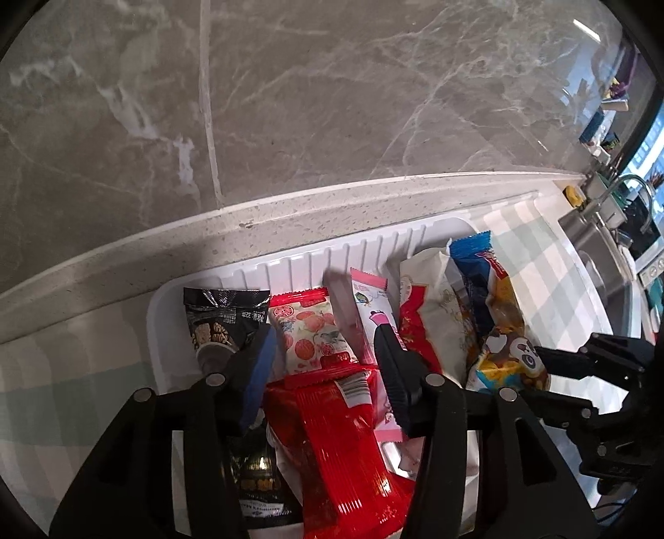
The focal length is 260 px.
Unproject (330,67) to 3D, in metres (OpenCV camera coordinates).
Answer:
(0.002, -0.088, 0.088)

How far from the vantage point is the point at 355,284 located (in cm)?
16.5

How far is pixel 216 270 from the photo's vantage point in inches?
5.88

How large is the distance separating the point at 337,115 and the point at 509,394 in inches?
5.60

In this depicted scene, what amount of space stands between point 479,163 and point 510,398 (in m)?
0.215

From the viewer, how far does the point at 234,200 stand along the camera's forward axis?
0.138 meters

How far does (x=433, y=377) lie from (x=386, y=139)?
0.433ft

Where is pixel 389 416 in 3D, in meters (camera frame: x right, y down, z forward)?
(0.036, 0.084, 0.124)

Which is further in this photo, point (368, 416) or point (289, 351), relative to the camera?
point (289, 351)

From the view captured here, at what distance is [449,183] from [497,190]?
0.095 meters

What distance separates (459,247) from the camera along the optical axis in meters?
0.190

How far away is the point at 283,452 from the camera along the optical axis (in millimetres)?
102

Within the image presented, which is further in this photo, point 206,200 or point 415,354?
point 206,200

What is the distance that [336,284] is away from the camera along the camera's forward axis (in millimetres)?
183

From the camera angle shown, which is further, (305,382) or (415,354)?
(305,382)

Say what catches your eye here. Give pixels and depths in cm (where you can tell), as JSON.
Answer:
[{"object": "grey marble wall", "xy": [332, 83], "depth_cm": 9.6}, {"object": "shiny red packet", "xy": [340, 435], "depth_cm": 10.3}, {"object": "white ribbed tray", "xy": [291, 265], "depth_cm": 16.6}, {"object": "speckled stone counter", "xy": [291, 211], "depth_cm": 15.0}, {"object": "peach-printed packet", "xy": [311, 332], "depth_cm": 15.4}, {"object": "tap", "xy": [603, 197]}]

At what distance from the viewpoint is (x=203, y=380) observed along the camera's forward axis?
0.075m

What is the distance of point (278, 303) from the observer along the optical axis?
0.171 metres
